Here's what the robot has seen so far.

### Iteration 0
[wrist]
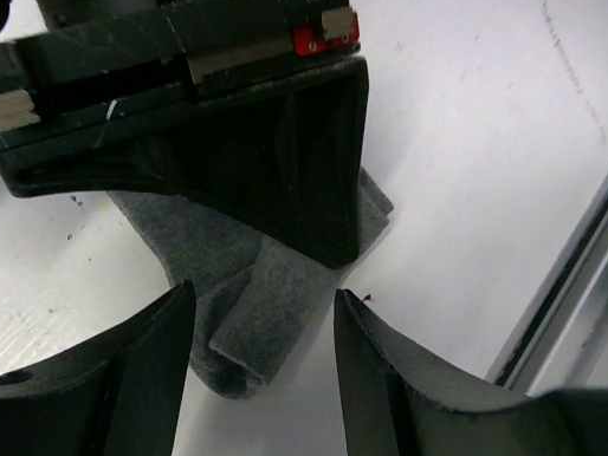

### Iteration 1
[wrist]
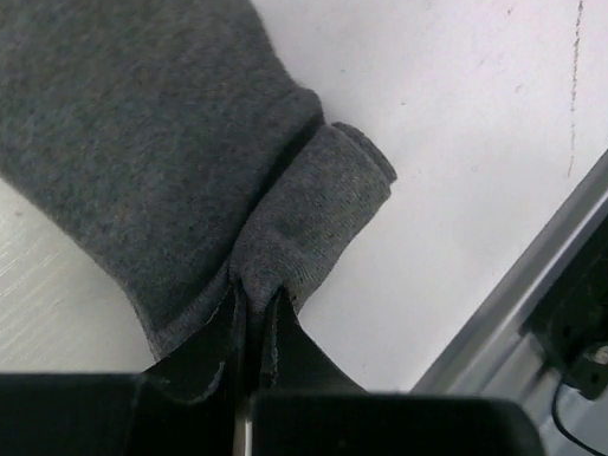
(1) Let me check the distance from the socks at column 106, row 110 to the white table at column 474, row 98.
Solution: 14.4 centimeters or so.
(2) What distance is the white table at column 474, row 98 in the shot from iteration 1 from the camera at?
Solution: About 19.6 centimeters.
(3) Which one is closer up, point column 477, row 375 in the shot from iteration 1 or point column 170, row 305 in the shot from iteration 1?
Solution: The nearer one is point column 170, row 305 in the shot from iteration 1.
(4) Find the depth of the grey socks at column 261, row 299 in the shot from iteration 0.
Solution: About 17.6 centimeters from the camera.
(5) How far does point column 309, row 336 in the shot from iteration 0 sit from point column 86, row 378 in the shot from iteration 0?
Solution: It comes to 12.3 centimeters.
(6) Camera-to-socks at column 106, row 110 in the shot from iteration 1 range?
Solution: It's roughly 13.1 centimeters from the lens.
